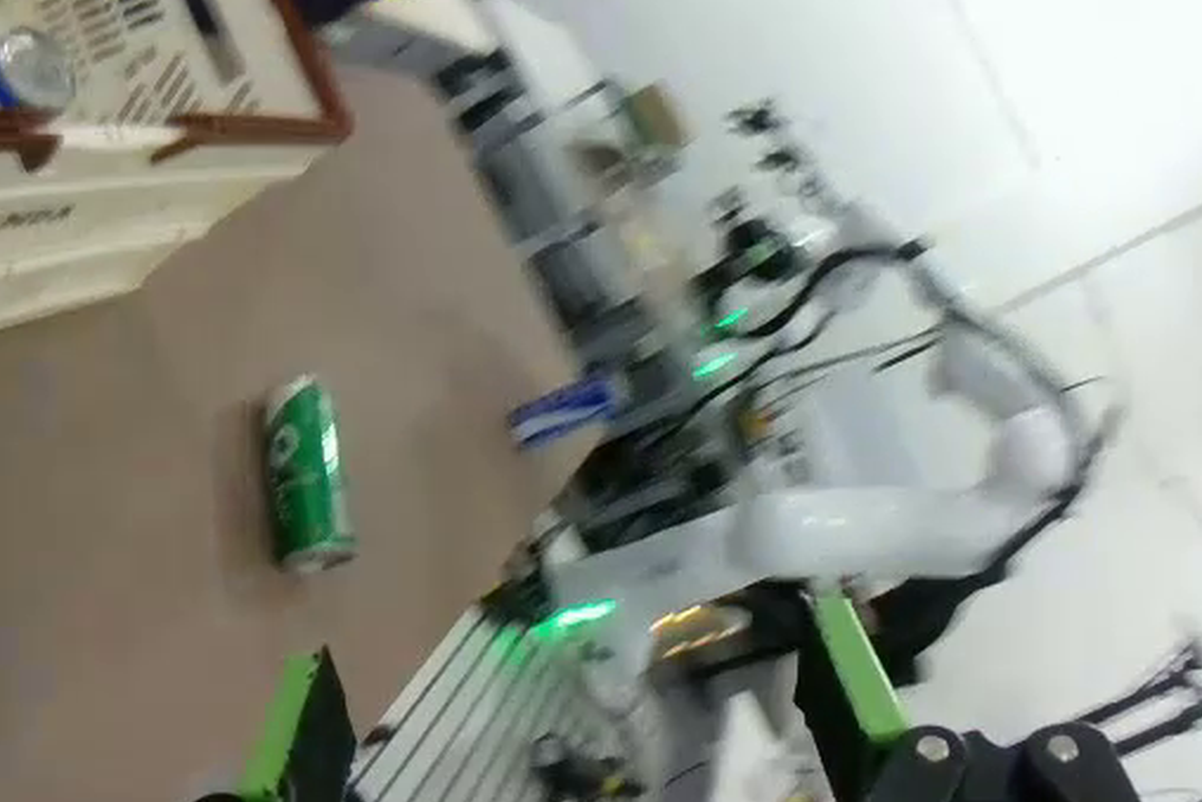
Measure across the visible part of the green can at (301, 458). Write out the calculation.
True size ≈ 14.6 cm
Opposite edges: (291, 383), (318, 570)
Size in pixels = √((318 - 291)² + (570 - 383)²) = 189 px
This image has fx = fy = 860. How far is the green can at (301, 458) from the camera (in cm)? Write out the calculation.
Distance from the camera = focal length · true size / size in pixels = 860 · 14.6 / 189 = 66.4 cm
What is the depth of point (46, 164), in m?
0.279
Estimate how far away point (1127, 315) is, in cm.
305.8
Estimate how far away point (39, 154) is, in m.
0.269
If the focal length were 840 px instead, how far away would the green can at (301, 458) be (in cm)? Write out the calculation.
Distance from the camera = focal length · true size / size in pixels = 840 · 14.6 / 189 = 64.9 cm
